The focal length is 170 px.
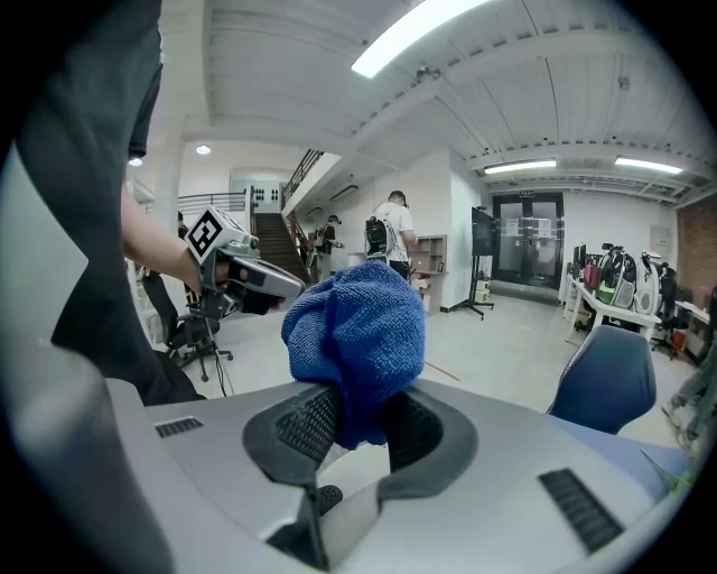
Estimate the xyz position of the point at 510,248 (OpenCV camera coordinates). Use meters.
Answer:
(4.018, -1.110, 3.679)

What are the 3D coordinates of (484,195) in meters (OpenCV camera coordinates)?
(2.977, -2.276, 3.295)

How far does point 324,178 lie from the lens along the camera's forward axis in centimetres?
318.0

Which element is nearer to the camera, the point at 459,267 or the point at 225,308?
the point at 225,308

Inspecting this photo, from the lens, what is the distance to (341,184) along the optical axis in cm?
407.4

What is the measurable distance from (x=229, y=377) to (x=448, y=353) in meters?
2.229

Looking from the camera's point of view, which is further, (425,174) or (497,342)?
(425,174)

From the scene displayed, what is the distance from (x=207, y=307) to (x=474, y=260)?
3.204 meters

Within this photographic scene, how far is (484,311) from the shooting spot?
9.142ft

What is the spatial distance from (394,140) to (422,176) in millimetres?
842

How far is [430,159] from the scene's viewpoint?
252.1cm

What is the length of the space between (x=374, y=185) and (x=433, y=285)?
282.2 centimetres

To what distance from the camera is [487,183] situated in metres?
3.375

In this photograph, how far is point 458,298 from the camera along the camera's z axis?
3.005 meters

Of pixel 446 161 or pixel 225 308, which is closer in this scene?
pixel 225 308

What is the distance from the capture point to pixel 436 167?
8.140 ft

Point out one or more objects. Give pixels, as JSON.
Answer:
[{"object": "cloth", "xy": [356, 326]}]

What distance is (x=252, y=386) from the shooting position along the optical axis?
3.986 feet
